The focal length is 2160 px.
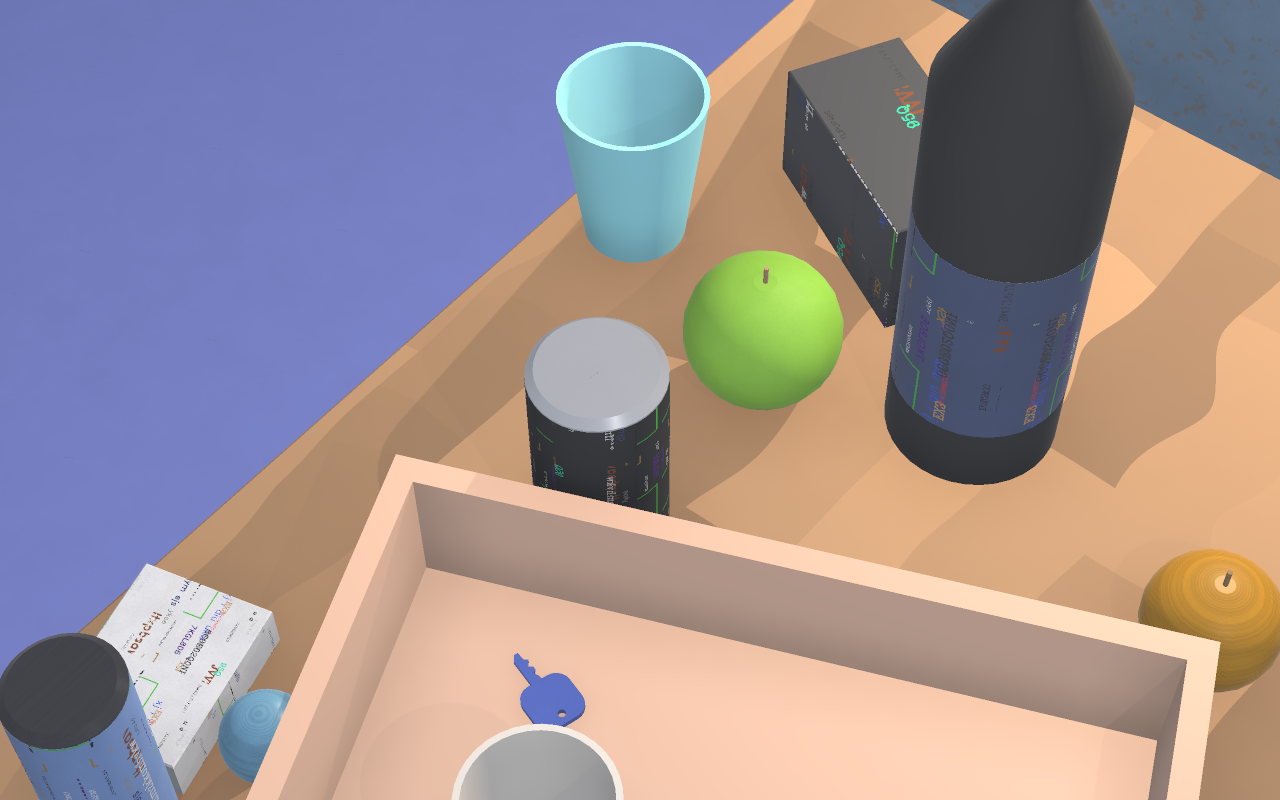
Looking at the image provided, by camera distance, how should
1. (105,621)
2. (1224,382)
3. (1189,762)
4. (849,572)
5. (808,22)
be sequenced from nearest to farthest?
1. (1189,762)
2. (849,572)
3. (105,621)
4. (1224,382)
5. (808,22)

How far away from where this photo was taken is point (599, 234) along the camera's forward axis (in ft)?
3.815

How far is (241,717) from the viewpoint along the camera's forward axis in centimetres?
95.8

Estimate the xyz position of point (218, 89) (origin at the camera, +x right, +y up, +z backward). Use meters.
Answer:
(-0.507, 0.373, -2.596)

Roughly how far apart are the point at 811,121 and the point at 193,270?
4.605ft

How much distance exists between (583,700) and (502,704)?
0.124 ft

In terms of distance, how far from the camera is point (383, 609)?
0.992m

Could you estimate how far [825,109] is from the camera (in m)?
1.137

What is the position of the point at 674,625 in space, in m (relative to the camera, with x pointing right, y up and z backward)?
(0.016, -0.107, -1.029)

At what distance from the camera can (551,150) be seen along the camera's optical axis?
2.529 metres

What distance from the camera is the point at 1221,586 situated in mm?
972

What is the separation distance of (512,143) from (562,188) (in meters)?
0.094

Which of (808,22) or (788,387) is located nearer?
(788,387)

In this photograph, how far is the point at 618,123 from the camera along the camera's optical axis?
1170 millimetres

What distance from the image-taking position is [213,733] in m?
0.990

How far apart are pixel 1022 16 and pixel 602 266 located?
0.354 m

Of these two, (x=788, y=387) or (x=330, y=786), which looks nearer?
(x=330, y=786)
